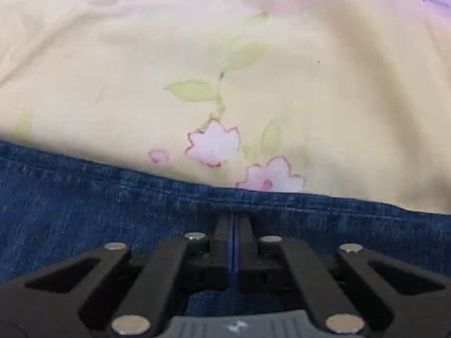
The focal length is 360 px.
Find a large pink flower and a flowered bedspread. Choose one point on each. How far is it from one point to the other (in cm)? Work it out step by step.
Large pink flower: pixel (212, 147), depth ≈ 16.2 cm
Flowered bedspread: pixel (409, 37), depth ≈ 18.0 cm
Offset in the image plane ≈ 12.2 cm
Depth offset = 18.0 - 16.2 = 1.8 cm
Distance = √(offset in the image plane² + depth offset²) = √(12.2² + 1.8²) = 12.3 cm
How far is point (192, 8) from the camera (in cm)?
22.2
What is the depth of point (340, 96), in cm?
16.6
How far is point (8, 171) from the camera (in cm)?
17.5
